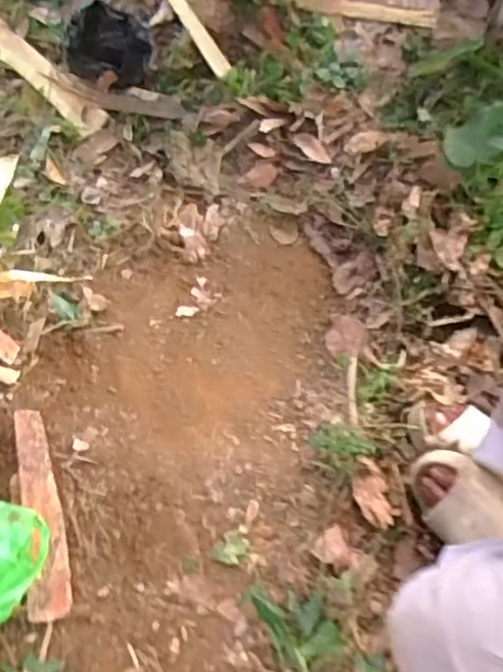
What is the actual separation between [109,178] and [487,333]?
2.379 ft

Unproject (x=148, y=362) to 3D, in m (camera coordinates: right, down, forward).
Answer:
(-0.160, 0.041, 1.142)

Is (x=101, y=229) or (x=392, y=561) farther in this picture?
(x=101, y=229)

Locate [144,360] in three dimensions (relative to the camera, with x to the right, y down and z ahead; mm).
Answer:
(-167, 38, 1142)

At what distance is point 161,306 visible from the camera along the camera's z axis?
121.9 cm

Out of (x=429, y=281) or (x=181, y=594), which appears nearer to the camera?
(x=181, y=594)

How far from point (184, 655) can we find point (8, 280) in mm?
600

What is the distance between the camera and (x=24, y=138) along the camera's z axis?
1355 millimetres

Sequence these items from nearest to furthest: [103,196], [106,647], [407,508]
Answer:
[106,647] < [407,508] < [103,196]

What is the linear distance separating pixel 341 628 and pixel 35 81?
1.12 meters

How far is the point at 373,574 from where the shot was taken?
3.308ft

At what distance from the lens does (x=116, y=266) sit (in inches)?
49.09

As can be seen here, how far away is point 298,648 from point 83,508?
1.114ft

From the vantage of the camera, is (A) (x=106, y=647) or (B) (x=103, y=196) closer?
(A) (x=106, y=647)

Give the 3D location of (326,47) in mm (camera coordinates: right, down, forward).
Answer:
(150, -575, 1439)

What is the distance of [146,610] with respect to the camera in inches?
38.32

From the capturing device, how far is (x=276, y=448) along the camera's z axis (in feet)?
3.55

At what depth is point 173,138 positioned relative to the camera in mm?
1374

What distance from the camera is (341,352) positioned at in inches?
47.32

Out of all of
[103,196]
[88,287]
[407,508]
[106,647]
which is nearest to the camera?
[106,647]

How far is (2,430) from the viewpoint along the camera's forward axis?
1051mm

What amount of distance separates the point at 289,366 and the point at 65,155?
59.2cm

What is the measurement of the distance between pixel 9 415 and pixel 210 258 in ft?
1.47
